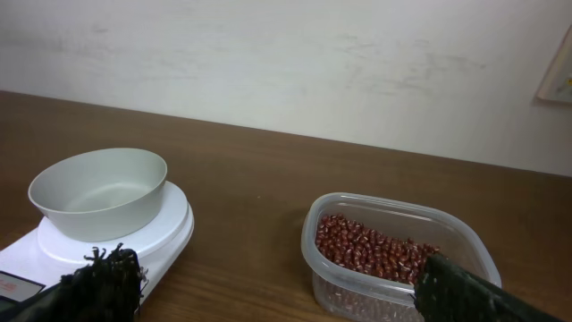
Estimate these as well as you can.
Q: Is the white scale located at <42, 258> within 60 centimetres of the gripper fingertips along a straight line? Return JSON.
A: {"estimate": true}
Q: where is the white scale located at <42, 258> relative to the bowl located at <96, 192> in camera left/right, up/down, forward/back terms? [cm] Positive means right and down and forward. Return JSON.
A: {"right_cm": -1.1, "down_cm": 5.5, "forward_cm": -6.2}
